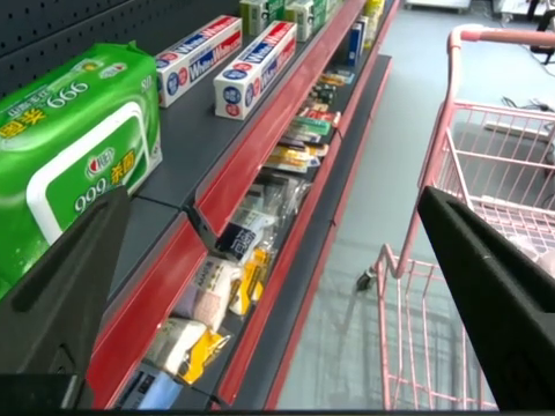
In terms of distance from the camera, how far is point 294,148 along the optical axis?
1062 mm

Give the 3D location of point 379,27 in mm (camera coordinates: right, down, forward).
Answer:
(474, -844, 1843)

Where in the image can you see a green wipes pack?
(30,162)

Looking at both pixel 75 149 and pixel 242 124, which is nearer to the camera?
pixel 75 149

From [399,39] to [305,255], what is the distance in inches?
87.94

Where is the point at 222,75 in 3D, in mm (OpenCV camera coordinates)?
(-59, -139, 403)

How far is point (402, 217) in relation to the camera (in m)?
1.643

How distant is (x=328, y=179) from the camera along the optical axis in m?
1.558

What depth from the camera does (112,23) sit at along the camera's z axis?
0.594 metres

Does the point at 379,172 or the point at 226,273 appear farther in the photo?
the point at 379,172

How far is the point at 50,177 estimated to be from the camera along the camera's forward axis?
0.224 metres

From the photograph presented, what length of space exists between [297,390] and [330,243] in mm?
490

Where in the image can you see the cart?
(508,173)

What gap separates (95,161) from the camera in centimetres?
25.5

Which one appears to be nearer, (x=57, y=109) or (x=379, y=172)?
(x=57, y=109)

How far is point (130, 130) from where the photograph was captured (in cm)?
27.9

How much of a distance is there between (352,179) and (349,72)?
424 mm

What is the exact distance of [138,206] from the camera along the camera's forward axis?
31.5 centimetres

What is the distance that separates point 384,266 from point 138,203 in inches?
44.65
